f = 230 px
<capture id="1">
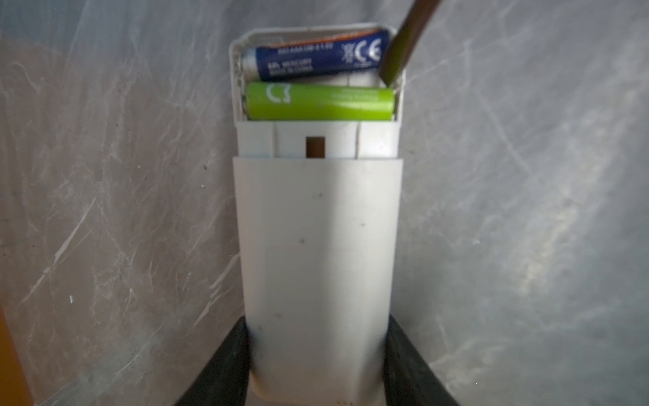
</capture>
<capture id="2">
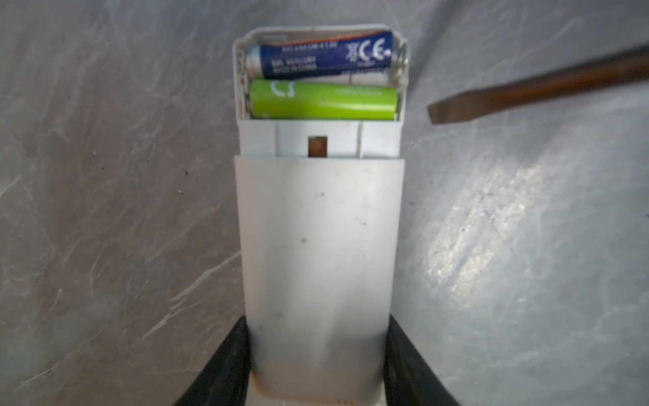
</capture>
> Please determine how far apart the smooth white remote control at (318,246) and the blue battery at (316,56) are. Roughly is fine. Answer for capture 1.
It comes to 0.05 m.
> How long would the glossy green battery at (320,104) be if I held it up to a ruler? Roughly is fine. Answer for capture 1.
I'd put the glossy green battery at (320,104) at 0.04 m.
